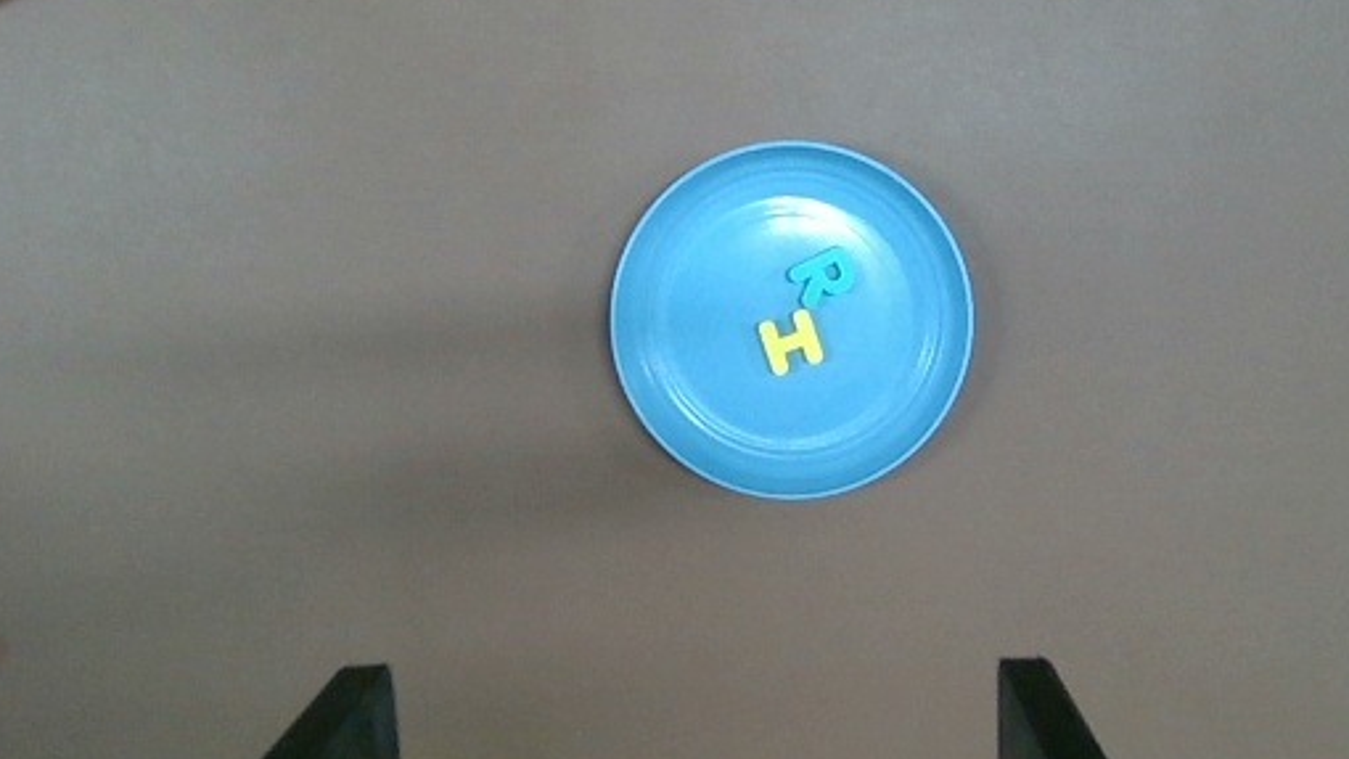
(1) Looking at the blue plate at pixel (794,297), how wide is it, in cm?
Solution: 19.7
